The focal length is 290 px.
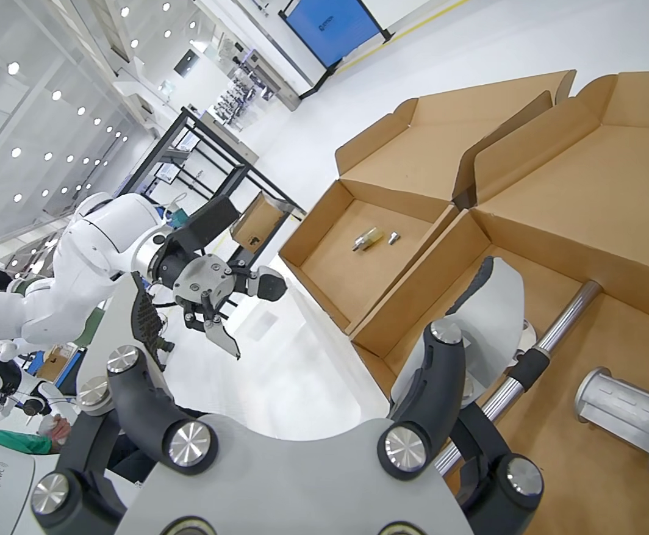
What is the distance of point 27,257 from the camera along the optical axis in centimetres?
404.2

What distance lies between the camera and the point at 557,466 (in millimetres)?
233

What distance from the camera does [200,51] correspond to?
164.70 inches

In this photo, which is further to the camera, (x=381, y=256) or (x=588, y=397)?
(x=381, y=256)

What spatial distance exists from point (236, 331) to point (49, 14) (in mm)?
4541

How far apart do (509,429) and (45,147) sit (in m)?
5.898

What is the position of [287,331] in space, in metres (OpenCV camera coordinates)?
(-0.078, 0.119, 0.586)

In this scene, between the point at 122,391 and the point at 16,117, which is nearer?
the point at 122,391

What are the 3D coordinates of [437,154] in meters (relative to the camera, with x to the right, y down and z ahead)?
(0.181, -0.188, 0.467)

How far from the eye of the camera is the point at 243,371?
0.615 metres

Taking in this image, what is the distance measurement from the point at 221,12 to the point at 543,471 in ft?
13.709

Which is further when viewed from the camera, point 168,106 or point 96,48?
point 168,106

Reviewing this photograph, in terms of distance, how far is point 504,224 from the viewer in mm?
320

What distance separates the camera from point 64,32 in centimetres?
294.2

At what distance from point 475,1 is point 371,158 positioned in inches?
105.41

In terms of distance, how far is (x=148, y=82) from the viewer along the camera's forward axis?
4.113 metres

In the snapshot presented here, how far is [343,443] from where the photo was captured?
0.063 m
